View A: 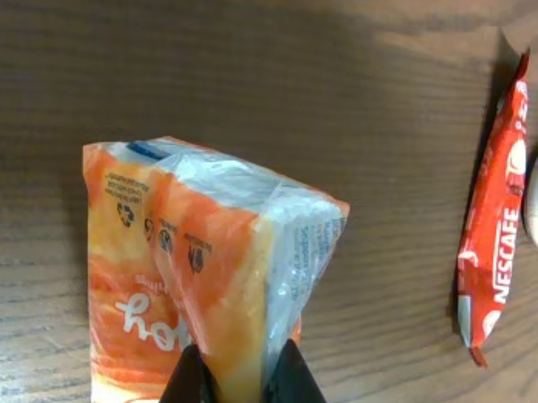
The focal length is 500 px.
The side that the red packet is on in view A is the right.
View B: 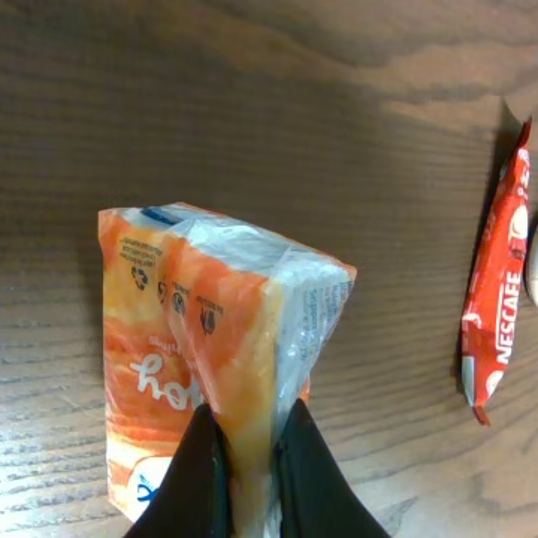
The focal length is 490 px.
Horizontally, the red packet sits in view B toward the right.
